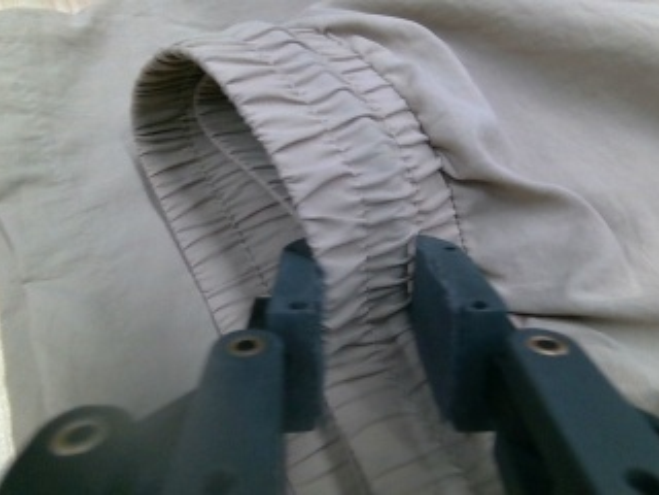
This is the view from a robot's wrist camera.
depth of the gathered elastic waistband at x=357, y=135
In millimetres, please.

93 mm.

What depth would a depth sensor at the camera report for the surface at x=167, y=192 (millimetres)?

123 mm.

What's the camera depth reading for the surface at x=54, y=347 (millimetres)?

95 mm.

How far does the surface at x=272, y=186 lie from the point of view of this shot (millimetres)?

120 mm.

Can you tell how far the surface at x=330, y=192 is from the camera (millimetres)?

89 mm.

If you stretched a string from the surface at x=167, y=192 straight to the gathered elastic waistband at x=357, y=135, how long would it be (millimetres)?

59 mm.

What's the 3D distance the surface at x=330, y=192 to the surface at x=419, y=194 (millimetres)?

22 mm.

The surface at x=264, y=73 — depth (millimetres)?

94 mm.

